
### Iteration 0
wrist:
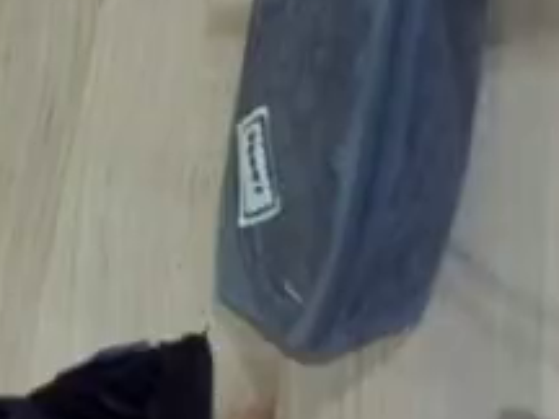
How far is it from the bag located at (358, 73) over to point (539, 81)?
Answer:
about 12.9 centimeters
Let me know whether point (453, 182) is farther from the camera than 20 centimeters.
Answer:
yes
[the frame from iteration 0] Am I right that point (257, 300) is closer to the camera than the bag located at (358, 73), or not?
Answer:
no
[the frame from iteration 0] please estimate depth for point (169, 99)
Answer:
about 37.6 centimeters

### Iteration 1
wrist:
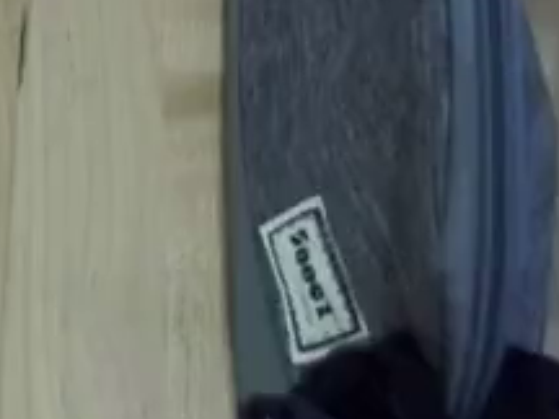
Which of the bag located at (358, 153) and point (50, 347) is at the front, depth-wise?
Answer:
the bag located at (358, 153)
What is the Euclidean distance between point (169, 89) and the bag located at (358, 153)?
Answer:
about 11.2 centimeters
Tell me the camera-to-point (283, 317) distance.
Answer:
about 21.3 centimeters
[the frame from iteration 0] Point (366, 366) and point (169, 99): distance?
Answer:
about 13.1 centimeters
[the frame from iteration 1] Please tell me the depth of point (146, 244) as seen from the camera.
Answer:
about 27.3 centimeters

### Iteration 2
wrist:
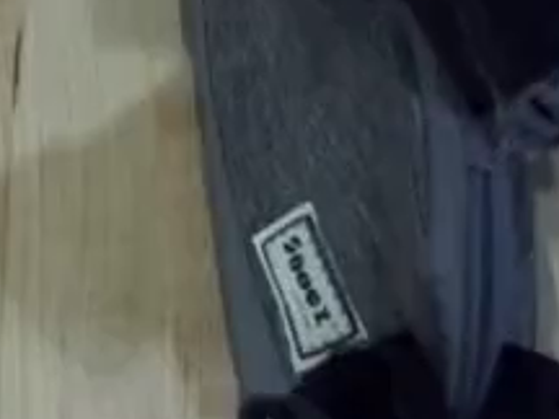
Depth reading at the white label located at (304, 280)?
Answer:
about 21.3 centimeters
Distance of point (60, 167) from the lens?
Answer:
about 28.4 centimeters
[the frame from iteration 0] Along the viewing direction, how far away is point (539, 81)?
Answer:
about 37.9 centimeters
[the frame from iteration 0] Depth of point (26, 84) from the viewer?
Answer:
about 37.9 centimeters
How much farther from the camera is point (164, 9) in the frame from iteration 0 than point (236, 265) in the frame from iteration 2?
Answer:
16.3 centimeters
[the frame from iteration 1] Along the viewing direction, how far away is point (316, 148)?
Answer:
about 21.2 centimeters
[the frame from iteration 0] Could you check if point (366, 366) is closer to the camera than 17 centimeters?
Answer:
no
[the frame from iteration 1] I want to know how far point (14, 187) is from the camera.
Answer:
about 27.8 centimeters
